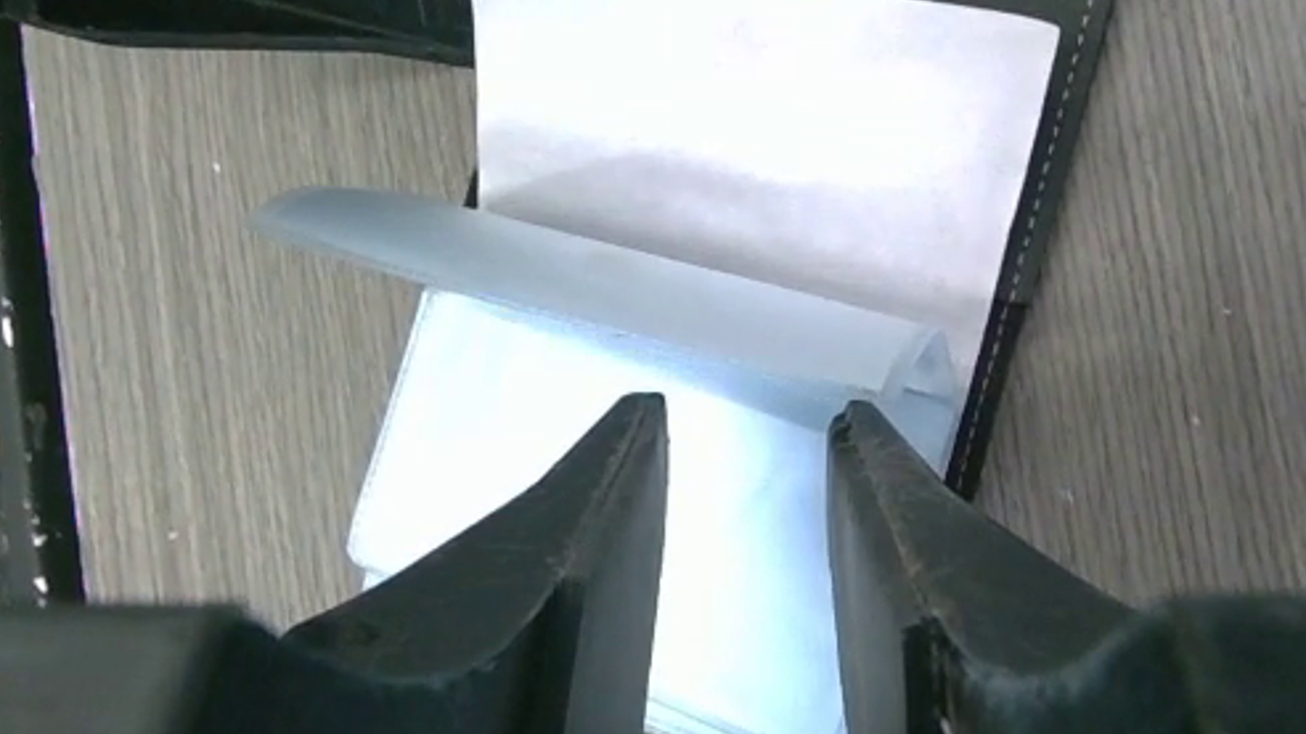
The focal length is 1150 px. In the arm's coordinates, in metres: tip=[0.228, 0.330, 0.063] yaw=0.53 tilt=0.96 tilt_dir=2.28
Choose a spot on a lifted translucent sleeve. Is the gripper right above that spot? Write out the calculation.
Lifted translucent sleeve: pixel (578, 271)
Where the gripper would land: (798, 409)
Offset right in the picture: about -0.034 m
Offset up in the picture: about 0.022 m
Picture right, in the arm's axes = (cos(yaw), sin(yaw)) = (cos(0.53), sin(0.53)) = (0.863, 0.506)
Picture up, in the arm's axes = (-sin(yaw), cos(yaw)) = (-0.506, 0.863)
Move = offset right * picture right + offset up * picture up = -0.034 * (0.863, 0.506) + 0.022 * (-0.506, 0.863) = (-0.040, 0.002) m
New position = tip + move = (0.228, 0.330) + (-0.040, 0.002) = (0.188, 0.332) m
Length of the move = sqrt((-0.040)^2 + 0.002^2) = 0.040 m
Lined up (within 0.02 m)? 0.040 >= 0.02, so no
